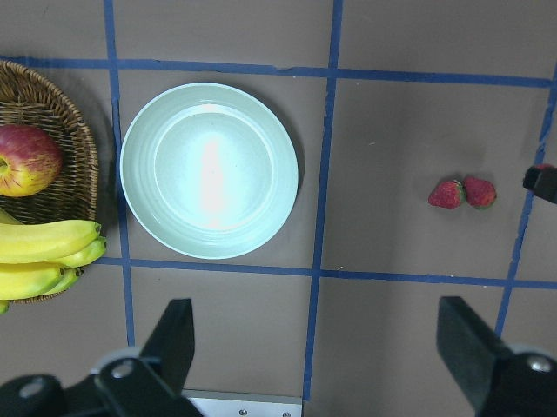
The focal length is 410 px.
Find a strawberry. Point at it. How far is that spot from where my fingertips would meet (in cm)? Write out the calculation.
Where the fingertips would meet: at (314, 306), depth ≈ 15.9 cm
Strawberry: at (447, 195), depth ≈ 44.9 cm
Forward = object depth - fingertip depth = 44.9 - 15.9 = 29.0 cm
Right of the fingertips ≈ 16.7 cm
Down from the fingertips ≈ -5.1 cm
Total distance = √(forward² + right² + down²) = √(29.0² + 16.7² + (-5.1)²) = 33.9 cm
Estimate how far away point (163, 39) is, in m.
0.434
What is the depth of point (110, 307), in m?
0.533
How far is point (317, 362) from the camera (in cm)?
54.8
